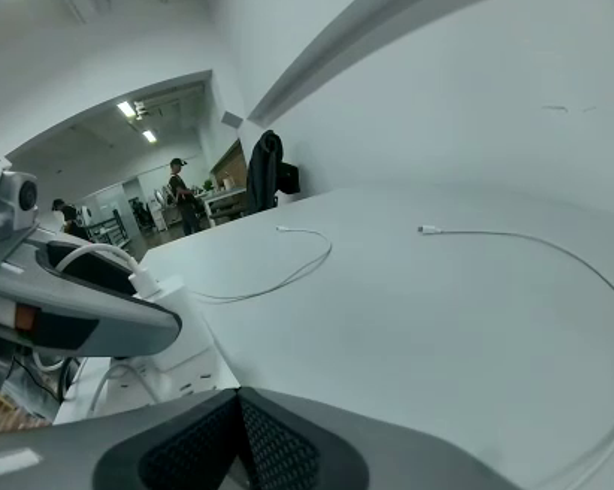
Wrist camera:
pixel 230,368 depth (from camera) ... 15.4 centimeters.
farther object (pixel 333,265 | pixel 323,162) ... Pixel 323,162.
nearest to cam (pixel 351,236|pixel 374,324) ... Pixel 374,324.
pixel 436,308 observed depth ... 19.3 centimeters.
